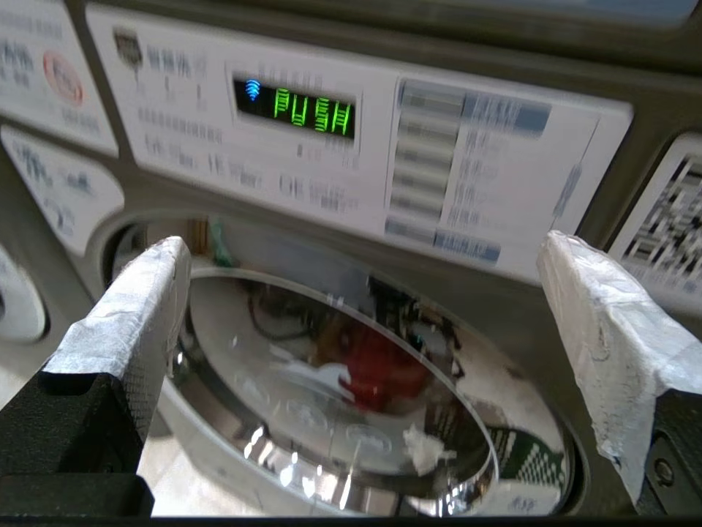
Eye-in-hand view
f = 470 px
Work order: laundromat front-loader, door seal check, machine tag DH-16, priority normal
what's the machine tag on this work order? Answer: DH-16
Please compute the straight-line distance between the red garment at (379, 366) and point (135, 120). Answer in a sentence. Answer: distance from the red garment at (379, 366) to point (135, 120) is roughly 0.263 m
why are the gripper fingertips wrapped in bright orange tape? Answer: The wrapping is whitish, not orange
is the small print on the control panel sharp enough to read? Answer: No, mostly too blurry
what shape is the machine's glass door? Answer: Round
